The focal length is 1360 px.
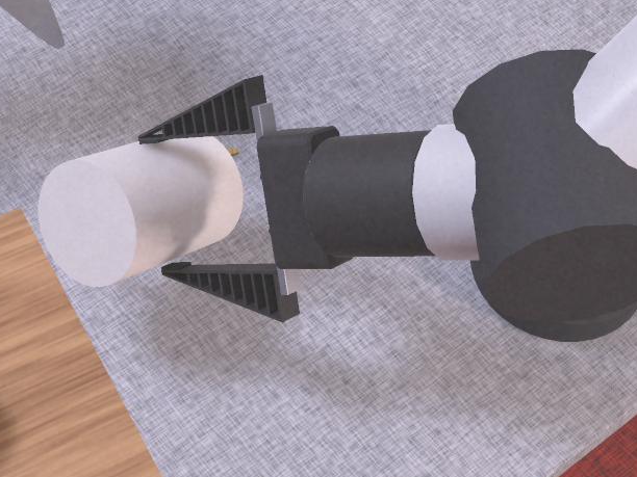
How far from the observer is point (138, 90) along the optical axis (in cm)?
109.4

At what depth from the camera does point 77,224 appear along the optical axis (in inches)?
34.12

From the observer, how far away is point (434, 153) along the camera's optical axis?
74.6 cm

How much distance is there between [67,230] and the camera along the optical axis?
0.873 m

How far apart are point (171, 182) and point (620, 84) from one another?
1.014 ft

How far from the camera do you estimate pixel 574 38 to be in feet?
3.774

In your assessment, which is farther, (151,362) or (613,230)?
(151,362)

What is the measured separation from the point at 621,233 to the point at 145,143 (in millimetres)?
341

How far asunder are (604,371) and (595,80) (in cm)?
33.9

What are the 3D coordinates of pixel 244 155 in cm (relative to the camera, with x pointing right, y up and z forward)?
(-5.8, 6.5, 106.7)

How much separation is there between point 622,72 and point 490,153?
78 mm

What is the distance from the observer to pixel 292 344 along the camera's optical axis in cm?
98.2

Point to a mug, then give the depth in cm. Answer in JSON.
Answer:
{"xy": [138, 207], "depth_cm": 84.4}

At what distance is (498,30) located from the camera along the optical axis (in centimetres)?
115.0

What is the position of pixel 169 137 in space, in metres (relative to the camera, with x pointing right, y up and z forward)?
(-0.096, 0.065, 0.872)

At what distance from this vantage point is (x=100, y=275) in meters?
0.867
